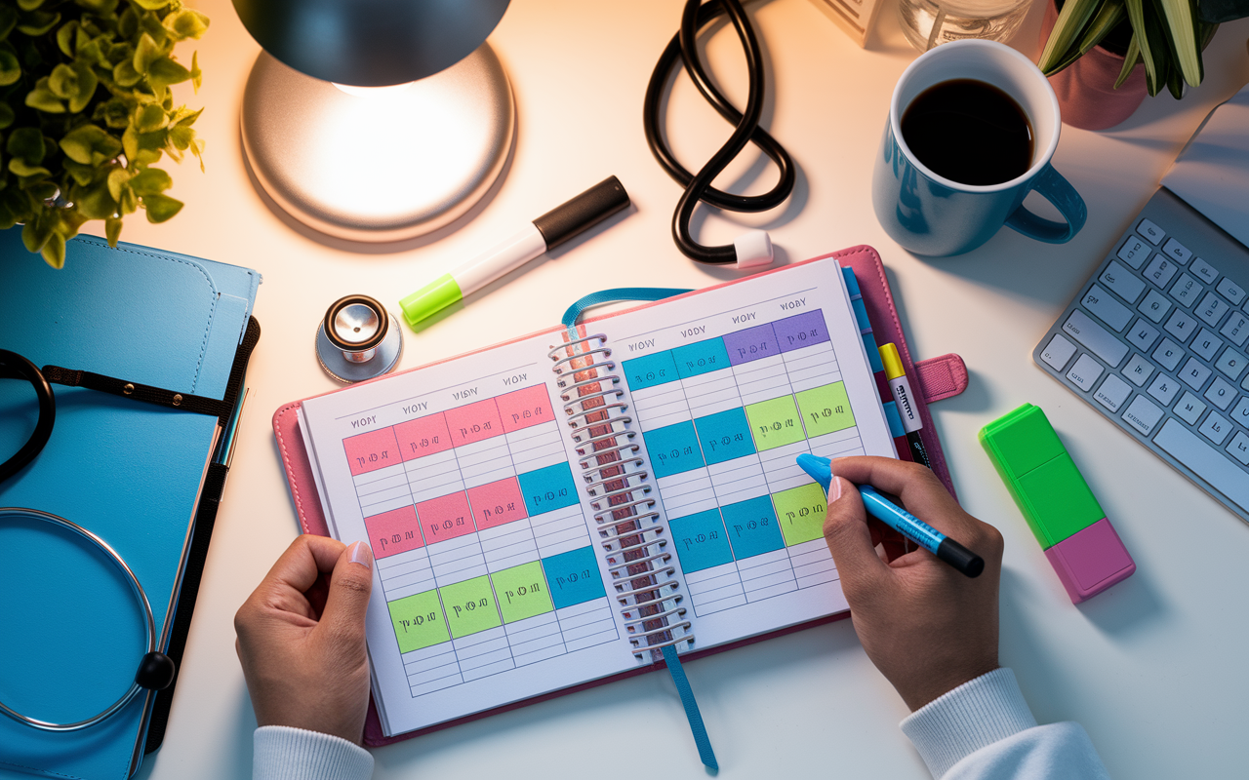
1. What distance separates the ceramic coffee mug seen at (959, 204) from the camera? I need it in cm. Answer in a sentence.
The distance between the lens and the ceramic coffee mug seen at (959, 204) is 50.5 cm.
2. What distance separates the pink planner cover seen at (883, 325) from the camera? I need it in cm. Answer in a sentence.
The distance between the lens and the pink planner cover seen at (883, 325) is 56.7 cm.
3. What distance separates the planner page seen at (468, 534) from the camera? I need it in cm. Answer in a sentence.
The distance between the lens and the planner page seen at (468, 534) is 53.6 cm.
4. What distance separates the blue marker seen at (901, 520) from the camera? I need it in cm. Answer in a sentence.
The distance between the lens and the blue marker seen at (901, 520) is 50.0 cm.
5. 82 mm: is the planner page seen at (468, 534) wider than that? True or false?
true
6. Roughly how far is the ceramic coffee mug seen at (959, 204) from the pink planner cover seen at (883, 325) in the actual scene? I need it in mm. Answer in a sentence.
The Euclidean distance from the ceramic coffee mug seen at (959, 204) to the pink planner cover seen at (883, 325) measures 88 mm.
